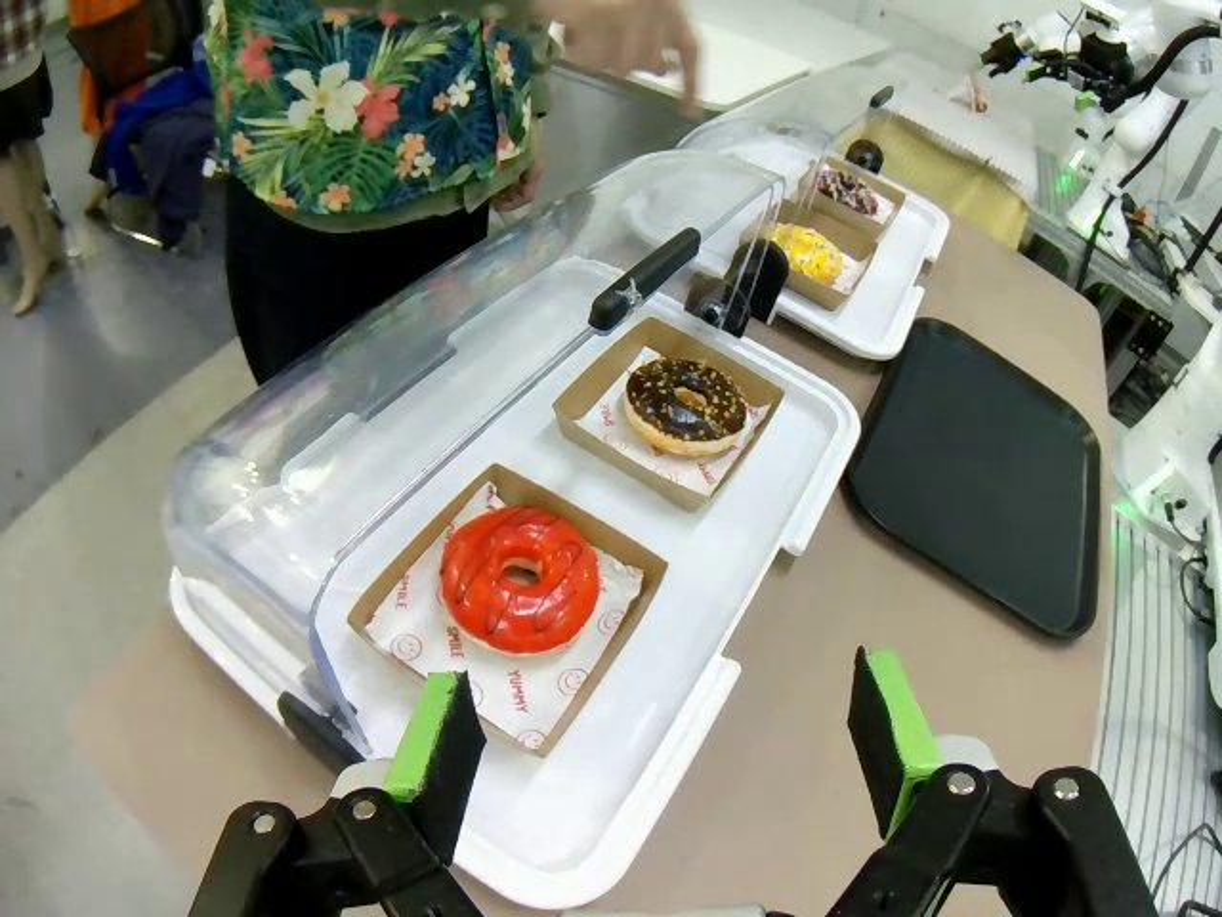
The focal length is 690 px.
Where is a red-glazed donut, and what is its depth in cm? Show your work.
Pixel: (524, 619)
Edge pixels: (442, 581), (598, 581)
Apparent size = 598 - 442 = 156 px
True size ≈ 9.1 cm
Depth = focal length × true size / apparent size = 690 × 9.1 / 156 = 40.2 cm
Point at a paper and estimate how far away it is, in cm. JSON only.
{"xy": [524, 692], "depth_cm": 37.7}
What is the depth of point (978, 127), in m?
1.56
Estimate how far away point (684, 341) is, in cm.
56.7
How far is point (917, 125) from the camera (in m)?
1.38
